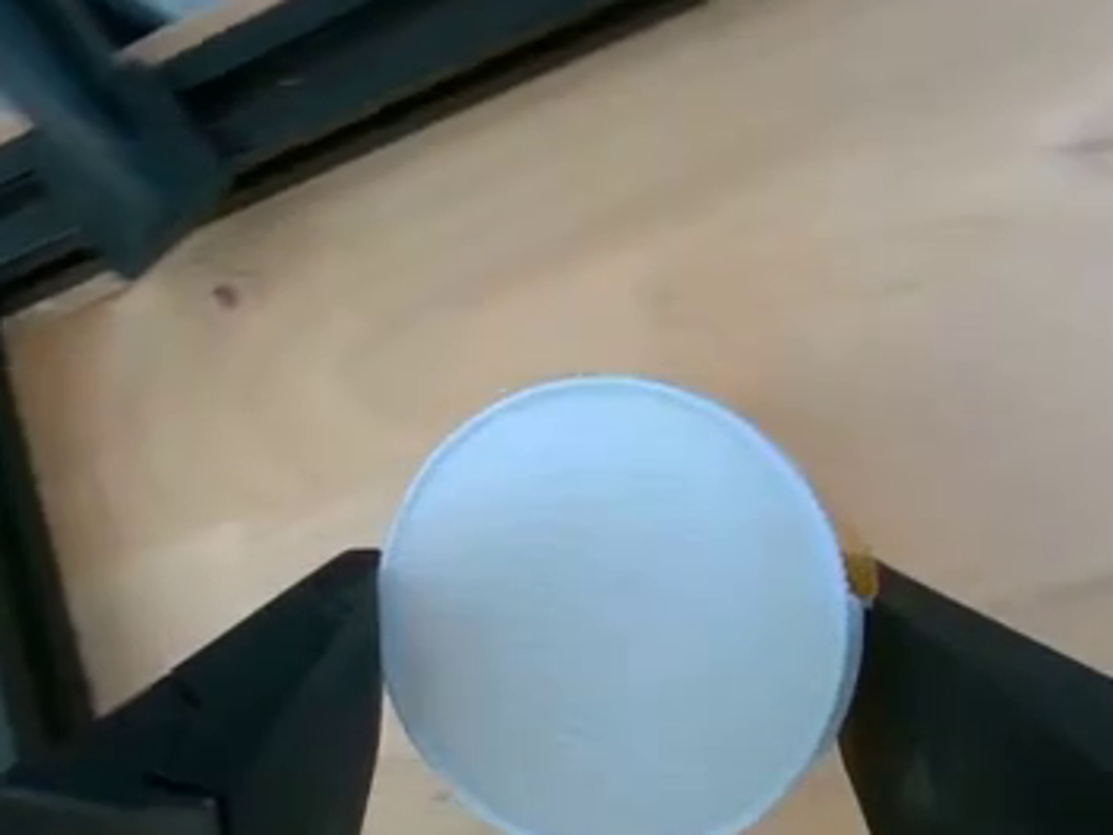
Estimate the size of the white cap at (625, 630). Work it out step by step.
Actual span ≈ 4.4 cm
Opposite edges: (441, 446), (786, 791)
Span in the image = √((786 - 441)² + (791 - 446)²) = 488 px
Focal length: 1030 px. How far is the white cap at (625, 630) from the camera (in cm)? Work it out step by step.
Distance = focal length × actual span / span in the image = 1030 × 4.4 / 488 = 9.3 cm
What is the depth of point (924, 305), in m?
0.149
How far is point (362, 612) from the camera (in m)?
0.095
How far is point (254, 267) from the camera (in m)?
0.182
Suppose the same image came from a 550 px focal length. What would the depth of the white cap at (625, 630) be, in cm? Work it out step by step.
Distance = focal length × actual span / span in the image = 550 × 4.4 / 488 = 5.0 cm
